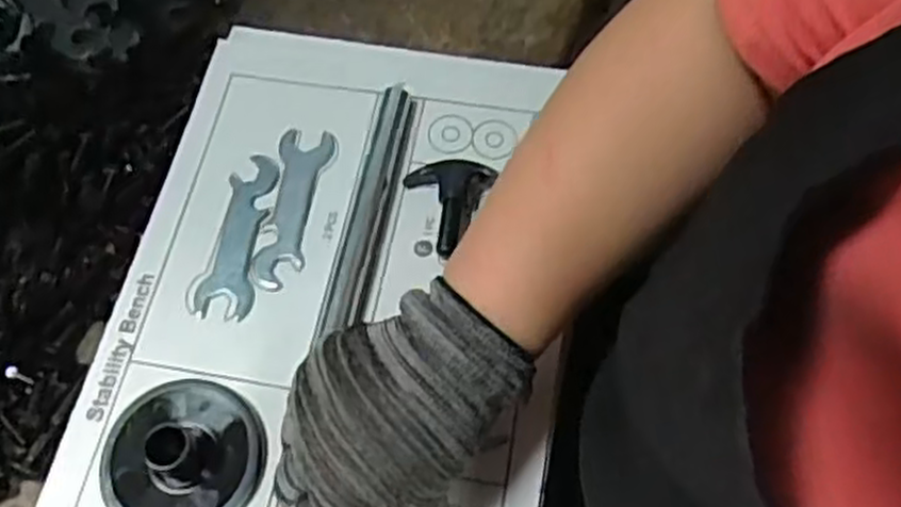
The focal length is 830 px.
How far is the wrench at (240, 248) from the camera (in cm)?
43.2
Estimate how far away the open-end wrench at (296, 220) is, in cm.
43.6
